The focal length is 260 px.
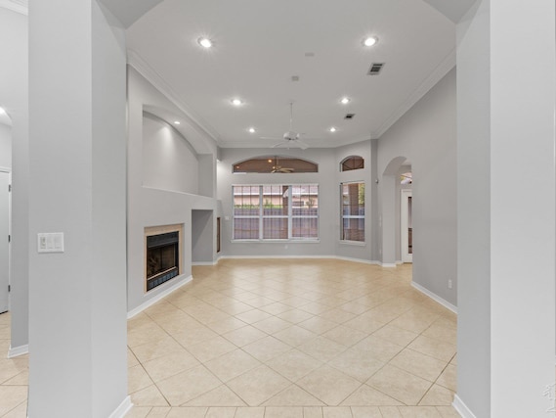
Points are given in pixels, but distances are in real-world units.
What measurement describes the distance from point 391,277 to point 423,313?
2.02 metres

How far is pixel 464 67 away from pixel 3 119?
5.72 meters

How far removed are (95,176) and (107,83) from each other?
2.08 ft

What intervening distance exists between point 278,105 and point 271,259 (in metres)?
4.42

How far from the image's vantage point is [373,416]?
1.71 m

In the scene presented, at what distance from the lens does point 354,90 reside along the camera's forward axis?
4.39 meters

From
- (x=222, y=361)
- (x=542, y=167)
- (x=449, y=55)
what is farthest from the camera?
(x=449, y=55)

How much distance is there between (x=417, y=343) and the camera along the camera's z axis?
266 centimetres

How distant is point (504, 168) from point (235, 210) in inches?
278

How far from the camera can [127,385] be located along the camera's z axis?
6.39 feet

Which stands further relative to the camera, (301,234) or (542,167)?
(301,234)

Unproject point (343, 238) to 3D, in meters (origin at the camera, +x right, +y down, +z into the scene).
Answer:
(1.97, 0.88, 7.60)

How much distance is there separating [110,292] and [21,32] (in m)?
2.81

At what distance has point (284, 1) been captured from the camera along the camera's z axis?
8.44 feet

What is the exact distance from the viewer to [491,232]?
1443 mm

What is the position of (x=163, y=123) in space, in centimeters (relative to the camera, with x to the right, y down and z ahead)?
(-221, -165, 511)

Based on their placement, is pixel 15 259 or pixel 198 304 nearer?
pixel 15 259

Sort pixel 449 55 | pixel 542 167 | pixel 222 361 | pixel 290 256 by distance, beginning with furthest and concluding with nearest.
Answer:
pixel 290 256
pixel 449 55
pixel 222 361
pixel 542 167

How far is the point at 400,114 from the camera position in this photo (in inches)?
205

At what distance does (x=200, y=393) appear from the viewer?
200 cm

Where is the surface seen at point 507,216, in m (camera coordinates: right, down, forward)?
(1.34, 0.05, 1.44)

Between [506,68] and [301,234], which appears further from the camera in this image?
[301,234]

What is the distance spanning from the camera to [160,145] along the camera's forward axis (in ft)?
16.3
